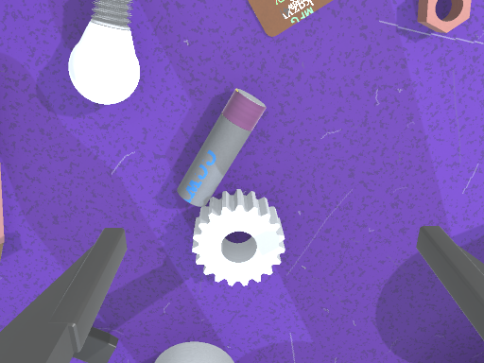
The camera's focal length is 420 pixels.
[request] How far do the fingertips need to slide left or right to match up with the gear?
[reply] 8 millimetres to the left
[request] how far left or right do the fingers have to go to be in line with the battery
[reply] 17 millimetres to the left
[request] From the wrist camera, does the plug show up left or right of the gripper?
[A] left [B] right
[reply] A
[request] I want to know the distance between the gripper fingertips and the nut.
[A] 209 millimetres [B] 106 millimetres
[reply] B
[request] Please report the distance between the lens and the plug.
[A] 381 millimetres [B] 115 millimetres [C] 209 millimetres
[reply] C
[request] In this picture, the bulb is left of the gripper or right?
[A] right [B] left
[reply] B
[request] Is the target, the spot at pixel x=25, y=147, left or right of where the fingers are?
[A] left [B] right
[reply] A
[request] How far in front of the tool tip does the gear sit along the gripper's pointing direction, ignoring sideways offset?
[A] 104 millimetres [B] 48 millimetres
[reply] B
